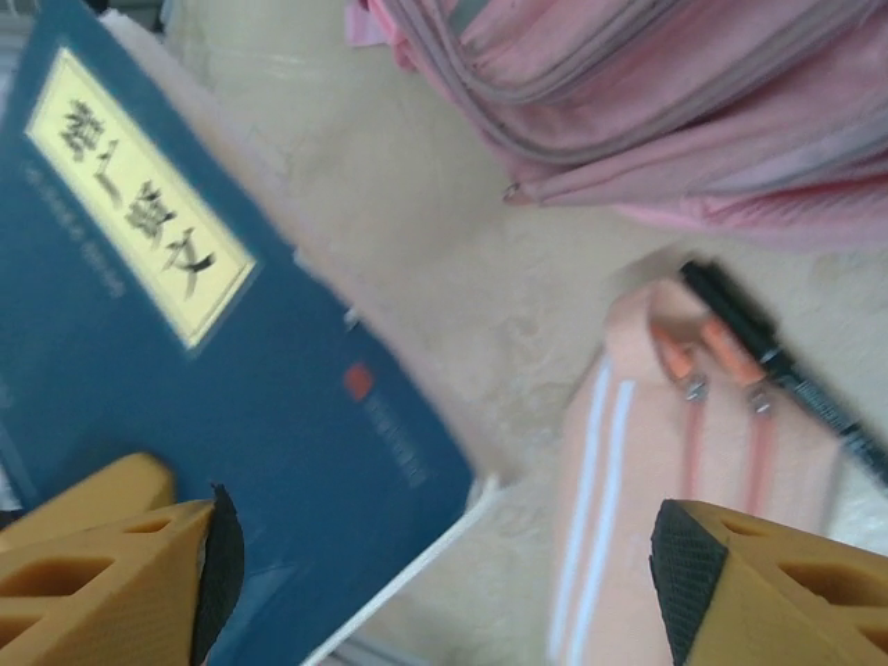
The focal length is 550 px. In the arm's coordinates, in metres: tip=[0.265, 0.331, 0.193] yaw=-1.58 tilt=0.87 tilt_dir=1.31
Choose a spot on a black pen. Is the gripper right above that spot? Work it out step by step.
Black pen: at (777, 375)
Spot straight below the gripper: (505, 494)
Error right in the image: about -0.005 m (measured in the arm's xy plane; from this camera angle, the point appears right of the landing spot)
Error up in the image: about -0.016 m (measured in the arm's xy plane; from this camera angle, the point appears above the landing spot)
Image right, in the arm's axes = (cos(yaw), sin(yaw)) = (cos(-1.58), sin(-1.58)) = (-0.009, -1.000)
Image up, in the arm's axes = (-sin(yaw), cos(yaw)) = (1.000, -0.009)
Move = error right * image right + error up * image up = -0.005 * (-0.009, -1.000) + (-0.016) * (1.000, -0.009) = (-0.016, 0.005) m
Target = tip + move = (0.265, 0.331) + (-0.016, 0.005) = (0.249, 0.336) m
Length of the move = sqrt((-0.016)^2 + 0.005^2) = 0.017 m
Lined up (within 0.02 m)? 0.017 < 0.02, so yes
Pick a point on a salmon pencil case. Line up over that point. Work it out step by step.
Salmon pencil case: at (666, 458)
Spot straight below the gripper: (505, 494)
Error right in the image: about -0.047 m (measured in the arm's xy plane; from this camera angle, the point appears right of the landing spot)
Error up in the image: about -0.072 m (measured in the arm's xy plane; from this camera angle, the point appears above the landing spot)
Image right, in the arm's axes = (cos(yaw), sin(yaw)) = (cos(-1.58), sin(-1.58)) = (-0.009, -1.000)
Image up, in the arm's axes = (-sin(yaw), cos(yaw)) = (1.000, -0.009)
Move = error right * image right + error up * image up = -0.047 * (-0.009, -1.000) + (-0.072) * (1.000, -0.009) = (-0.072, 0.048) m
Target = tip + move = (0.265, 0.331) + (-0.072, 0.048) = (0.193, 0.379) m
Length of the move = sqrt((-0.072)^2 + 0.048^2) = 0.087 m
Lined up already (within 0.02 m)? 0.087 >= 0.02, so no
